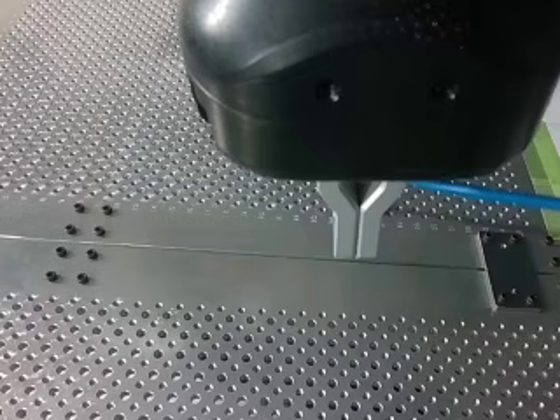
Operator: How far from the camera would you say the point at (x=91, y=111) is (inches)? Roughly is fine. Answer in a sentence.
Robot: Along the camera's viewing axis, the point at (x=91, y=111) is 28 in out.
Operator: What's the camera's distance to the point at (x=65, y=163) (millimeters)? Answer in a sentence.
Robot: The distance from the camera to the point at (x=65, y=163) is 646 mm.
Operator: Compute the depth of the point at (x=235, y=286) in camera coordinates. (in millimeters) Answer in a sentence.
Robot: Seen from the camera, the point at (x=235, y=286) lies at a depth of 541 mm.
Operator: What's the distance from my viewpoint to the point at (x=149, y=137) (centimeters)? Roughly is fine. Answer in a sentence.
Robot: The z-distance from the camera to the point at (x=149, y=137) is 68 cm.
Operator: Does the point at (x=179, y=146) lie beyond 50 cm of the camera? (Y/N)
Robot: Y.
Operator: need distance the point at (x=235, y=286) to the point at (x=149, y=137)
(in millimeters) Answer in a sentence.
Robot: Measured point to point, the point at (x=235, y=286) and the point at (x=149, y=137) are 249 mm apart.
